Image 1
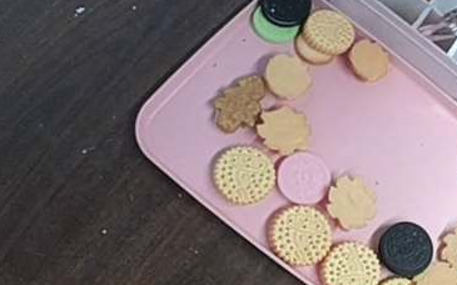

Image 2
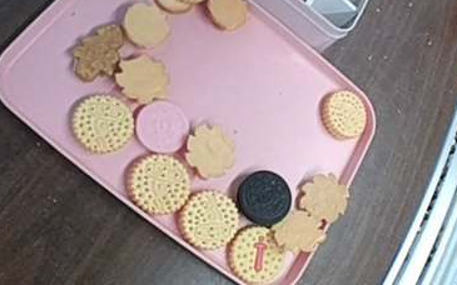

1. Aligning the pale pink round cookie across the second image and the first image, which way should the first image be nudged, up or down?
up
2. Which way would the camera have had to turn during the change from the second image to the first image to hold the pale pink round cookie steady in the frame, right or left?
right
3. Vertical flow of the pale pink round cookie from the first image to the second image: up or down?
up
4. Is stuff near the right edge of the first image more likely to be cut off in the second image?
no
